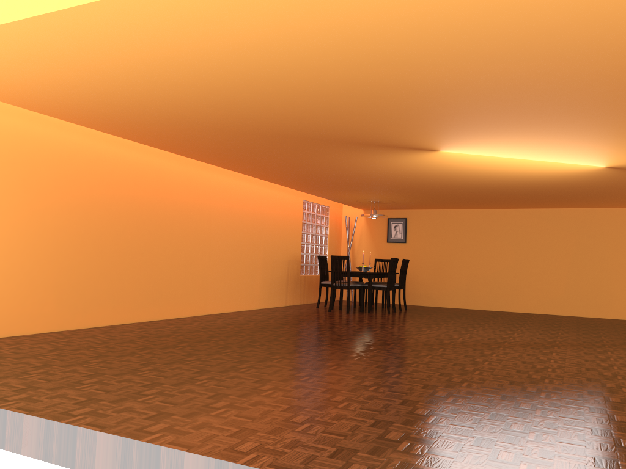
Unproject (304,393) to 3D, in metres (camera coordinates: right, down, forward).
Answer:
(-0.05, 0.82, 2.79)

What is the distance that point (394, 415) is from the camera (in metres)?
2.44

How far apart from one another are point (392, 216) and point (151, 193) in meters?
5.28

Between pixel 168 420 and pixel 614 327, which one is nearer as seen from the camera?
pixel 168 420

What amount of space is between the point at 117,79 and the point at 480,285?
7.42m

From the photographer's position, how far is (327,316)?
6957 millimetres

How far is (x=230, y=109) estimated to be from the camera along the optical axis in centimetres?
375

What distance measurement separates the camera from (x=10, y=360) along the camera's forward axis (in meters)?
3.36

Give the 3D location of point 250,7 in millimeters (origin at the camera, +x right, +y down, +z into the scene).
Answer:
(-256, -936, 2234)

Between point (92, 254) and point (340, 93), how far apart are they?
118 inches

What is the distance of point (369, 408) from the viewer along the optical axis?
2.54 metres

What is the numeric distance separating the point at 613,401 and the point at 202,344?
2853 millimetres

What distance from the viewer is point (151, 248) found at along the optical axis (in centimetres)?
572

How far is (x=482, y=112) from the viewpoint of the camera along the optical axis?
3582 mm

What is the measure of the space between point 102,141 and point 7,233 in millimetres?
1283

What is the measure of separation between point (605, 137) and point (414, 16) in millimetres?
2608

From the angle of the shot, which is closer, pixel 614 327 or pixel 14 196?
pixel 14 196

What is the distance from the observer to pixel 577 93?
315 cm

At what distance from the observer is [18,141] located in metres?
4.35

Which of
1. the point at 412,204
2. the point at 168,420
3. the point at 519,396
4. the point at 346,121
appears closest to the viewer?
the point at 168,420

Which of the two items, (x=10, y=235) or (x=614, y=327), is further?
(x=614, y=327)

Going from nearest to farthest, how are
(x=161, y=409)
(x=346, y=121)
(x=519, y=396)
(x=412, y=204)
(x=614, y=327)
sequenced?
(x=161, y=409), (x=519, y=396), (x=346, y=121), (x=614, y=327), (x=412, y=204)

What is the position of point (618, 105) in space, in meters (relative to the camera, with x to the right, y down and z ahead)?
(1.88, -0.79, 3.33)
